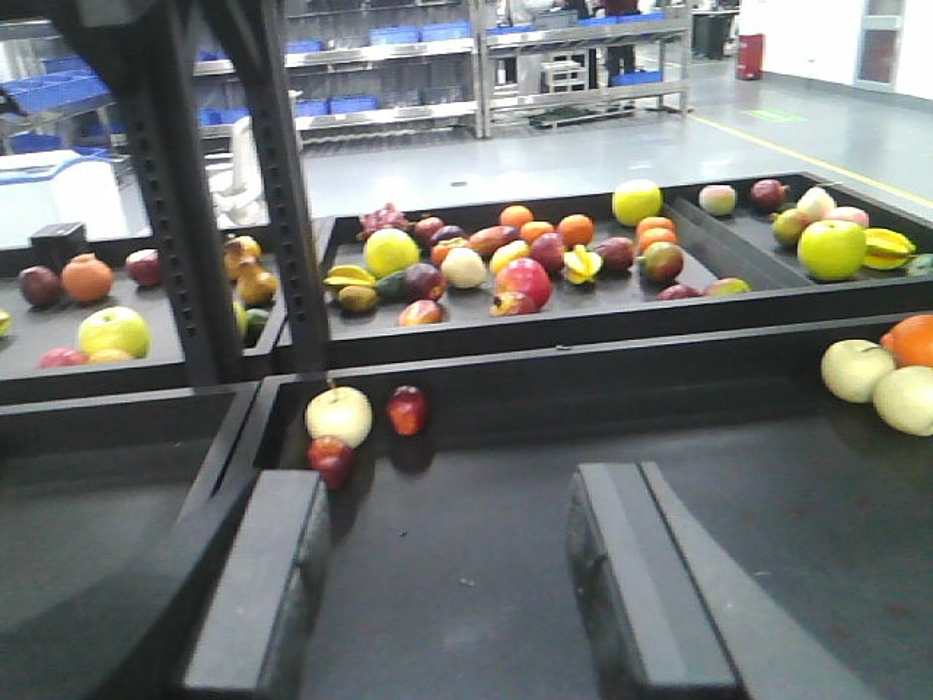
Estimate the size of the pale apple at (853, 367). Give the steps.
Real span ≈ 8.0 cm
Edges: (833, 394), (873, 343)
Span in the image = √((873 − 833)² + (394 − 343)²) = 65 px
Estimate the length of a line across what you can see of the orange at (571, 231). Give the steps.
Real span ≈ 7.7 cm
Edges: (557, 231), (594, 231)
Span in the image = 594 − 557 = 37 px
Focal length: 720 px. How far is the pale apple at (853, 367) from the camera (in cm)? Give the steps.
Depth = focal length × real span ÷ span in the image = 720 × 8.0 ÷ 65 = 88.6 cm
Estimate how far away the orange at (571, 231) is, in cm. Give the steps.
Depth = focal length × real span ÷ span in the image = 720 × 7.7 ÷ 37 = 149.8 cm
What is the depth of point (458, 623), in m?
0.648
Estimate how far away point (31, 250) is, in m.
1.638
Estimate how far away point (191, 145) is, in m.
0.889
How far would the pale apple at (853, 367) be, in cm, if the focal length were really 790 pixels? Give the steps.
Depth = focal length × real span ÷ span in the image = 790 × 8.0 ÷ 65 = 97.2 cm
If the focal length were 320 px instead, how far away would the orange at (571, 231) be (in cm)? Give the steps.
Depth = focal length × real span ÷ span in the image = 320 × 7.7 ÷ 37 = 66.6 cm
